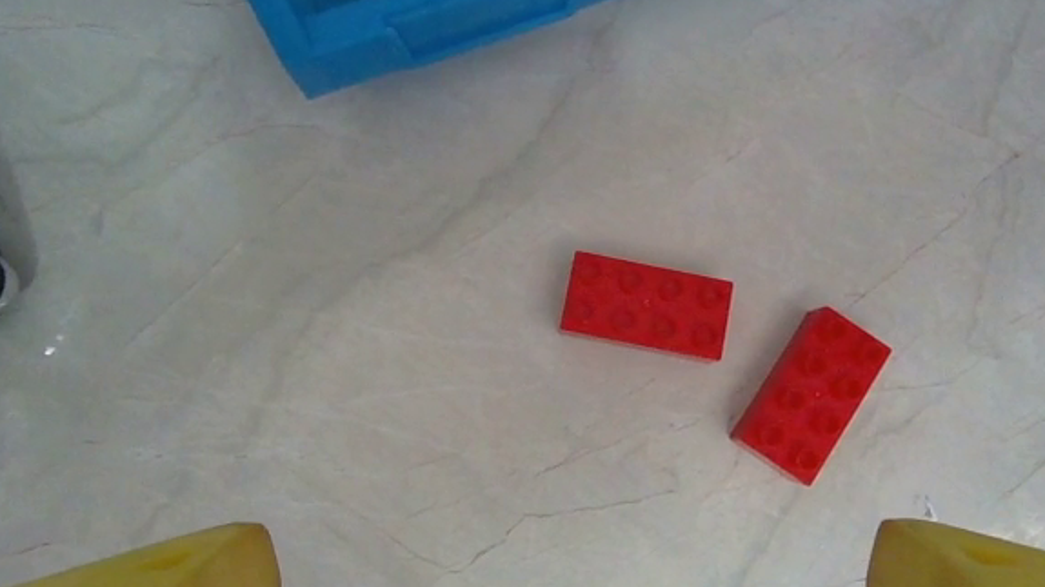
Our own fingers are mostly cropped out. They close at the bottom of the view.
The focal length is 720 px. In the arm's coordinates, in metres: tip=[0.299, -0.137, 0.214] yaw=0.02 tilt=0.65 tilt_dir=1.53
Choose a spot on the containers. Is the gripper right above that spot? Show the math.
Containers: at (469, 15)
Going straight down, the gripper lands at: (544, 476)
Offset right in the image ≈ -0.029 m
Offset up in the image ≈ 0.171 m
Image right, in the arm's axes = (cos(yaw), sin(yaw)) = (cos(0.02), sin(0.02)) = (1.000, 0.020)
Image up, in the arm's axes = (-sin(yaw), cos(yaw)) = (-0.020, 1.000)
Move = offset right × image right + offset up × image up = -0.029 × (1.000, 0.020) + 0.171 × (-0.020, 1.000) = (-0.032, 0.170) m
Target = tip + move = (0.299, -0.137) + (-0.032, 0.170) = (0.267, 0.033) m
Distance to move = √((-0.032)² + 0.170²) = 0.173 m
Lined up (within 0.02 m)? 0.173 ≥ 0.02, so no
